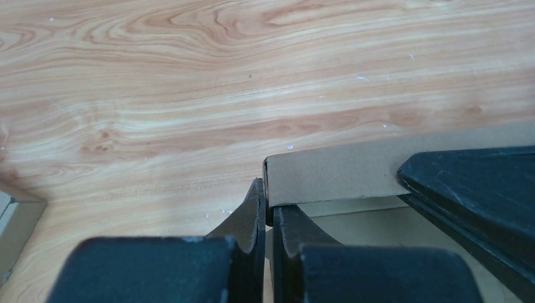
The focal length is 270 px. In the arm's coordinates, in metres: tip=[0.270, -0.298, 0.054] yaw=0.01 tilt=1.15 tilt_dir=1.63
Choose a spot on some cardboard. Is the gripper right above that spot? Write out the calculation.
Cardboard: at (23, 206)
Where the gripper would land: (269, 185)
Offset right in the image ≈ -0.172 m
Offset up in the image ≈ -0.011 m
Image right, in the arm's axes = (cos(yaw), sin(yaw)) = (cos(0.01), sin(0.01)) = (1.000, 0.010)
Image up, in the arm's axes = (-sin(yaw), cos(yaw)) = (-0.010, 1.000)
Move = offset right × image right + offset up × image up = -0.172 × (1.000, 0.010) + (-0.011) × (-0.010, 1.000) = (-0.172, -0.013) m
Goal = tip + move = (0.270, -0.298) + (-0.172, -0.013) = (0.098, -0.311) m
Length of the move = √((-0.172)² + (-0.013)²) = 0.172 m
Lined up (within 0.02 m)? 0.172 ≥ 0.02, so no
